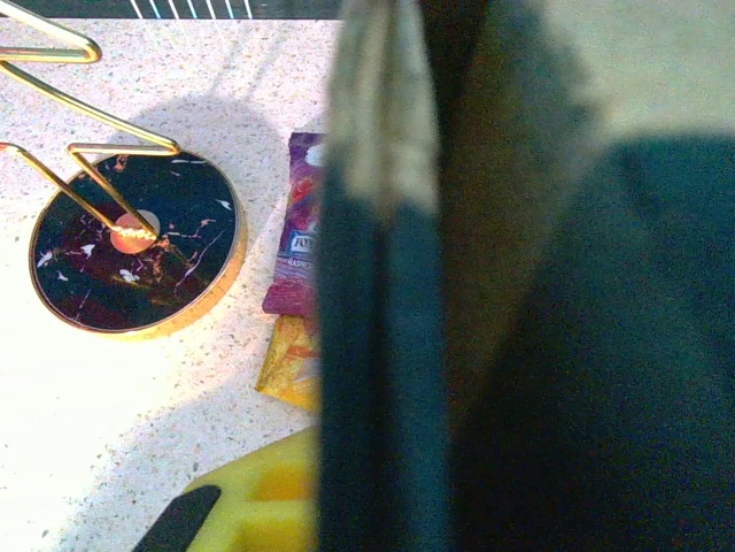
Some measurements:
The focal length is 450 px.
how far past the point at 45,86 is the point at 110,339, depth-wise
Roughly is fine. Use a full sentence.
Relative to the point at 45,86, the point at 110,339 is further back by 12 cm.

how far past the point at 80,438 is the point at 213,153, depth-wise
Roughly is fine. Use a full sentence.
Relative to the point at 80,438, the point at 213,153 is further back by 8 cm.

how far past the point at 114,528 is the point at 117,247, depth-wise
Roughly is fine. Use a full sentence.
Relative to the point at 114,528, the point at 117,247 is further back by 5 cm.

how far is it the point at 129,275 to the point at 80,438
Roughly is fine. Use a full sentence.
The vector from the point at 129,275 to the point at 80,438 has a length of 11 cm.

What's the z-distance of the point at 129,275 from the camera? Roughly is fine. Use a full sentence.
Along the camera's viewing axis, the point at 129,275 is 31 cm out.

